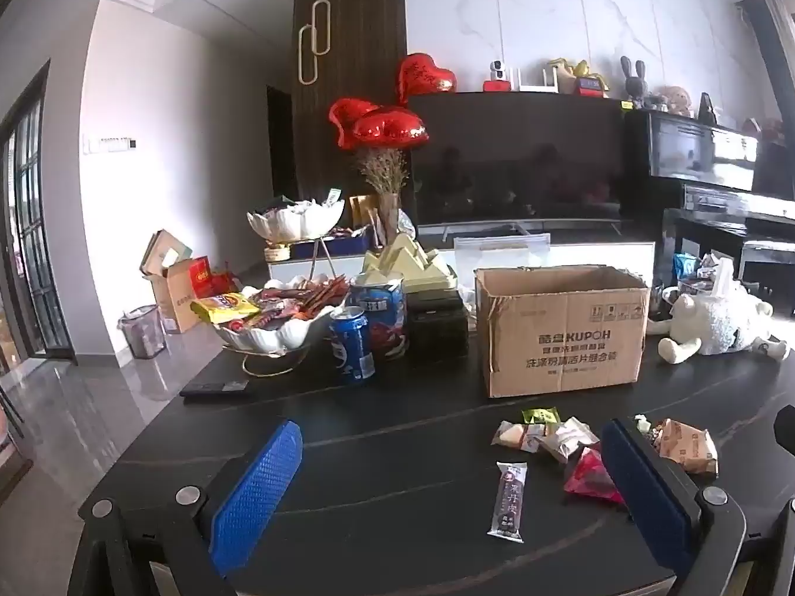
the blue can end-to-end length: 12 cm
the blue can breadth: 6 cm
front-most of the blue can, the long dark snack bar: the long dark snack bar
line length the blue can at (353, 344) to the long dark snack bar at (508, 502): 32 cm
